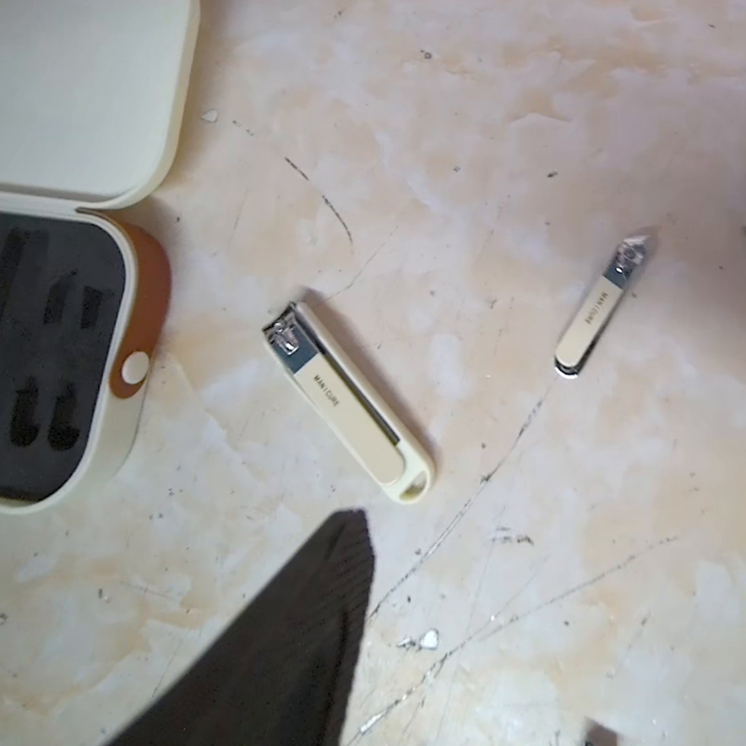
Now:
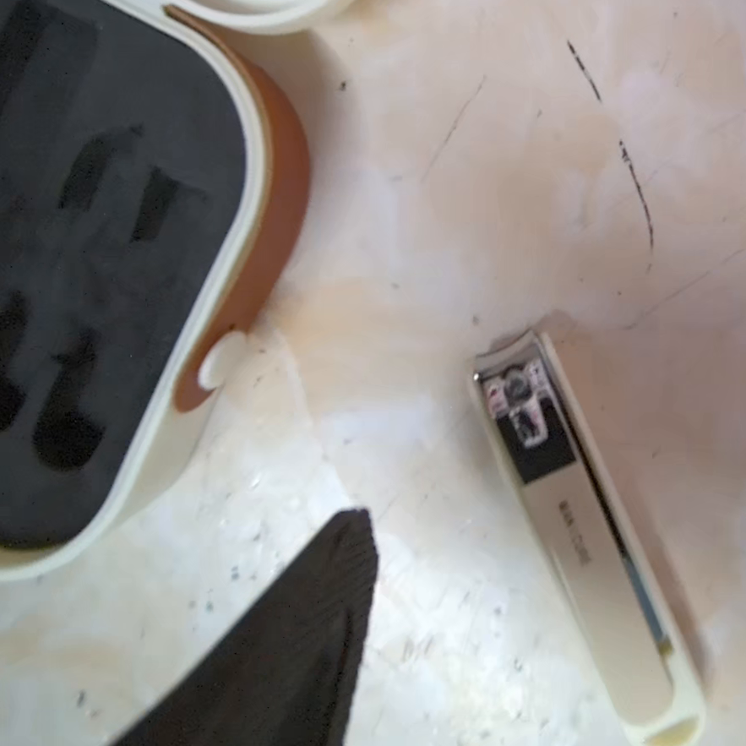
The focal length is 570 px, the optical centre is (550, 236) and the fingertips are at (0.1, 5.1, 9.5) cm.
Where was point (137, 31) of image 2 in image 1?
[64, 225]
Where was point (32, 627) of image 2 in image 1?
[67, 562]
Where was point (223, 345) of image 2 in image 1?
[132, 358]
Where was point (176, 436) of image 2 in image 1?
[119, 413]
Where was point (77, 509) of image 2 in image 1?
[74, 465]
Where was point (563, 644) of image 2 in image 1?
[351, 465]
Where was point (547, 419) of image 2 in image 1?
[297, 337]
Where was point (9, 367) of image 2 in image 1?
[32, 416]
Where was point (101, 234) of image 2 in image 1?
[67, 331]
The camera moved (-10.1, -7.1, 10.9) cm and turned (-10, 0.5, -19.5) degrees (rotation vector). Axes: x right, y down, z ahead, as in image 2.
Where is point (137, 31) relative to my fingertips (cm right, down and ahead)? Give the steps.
Same point in image 1: (64, 225)
Lens distortion: small, but non-square pixels can throw off triangulation
Estimated depth ≈ 11.3 cm
Right of the camera ≈ -8.2 cm
Down from the camera ≈ -3.8 cm
From the fingertips = (right, down, depth) - fingertips = (-8.2, -3.8, 11.3) - (0.1, 5.1, 9.5) = (-8.3, -8.9, 1.8) cm
Between the fingers? no
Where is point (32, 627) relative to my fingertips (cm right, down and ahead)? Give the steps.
Same point in image 1: (67, 562)
Lens distortion: small
Without the rotation = (67, 562) rotated by (10, -0.5, 19.5) degrees = (24, 278)
Disparity in y = 278 - 627 = -349 px
Pixels from centre = 278 - 236 = 42 px
Depth = (focal length * move down - pixels from centre * move ahead) / disparity = (570 * (-7.1) - 42 * 10.9) / (-349) = (-4047 - 457.8) / (-349) = -4504.8 / (-349) = 12.9 cm
Right of the camera ≈ -11.8 cm
Down from the camera ≈ 8.3 cm
From the fingertips = (right, down, depth) - fingertips = (-11.8, 8.3, 12.9) - (0.1, 5.1, 9.5) = (-11.9, 3.2, 3.4) cm
Between the fingers? no
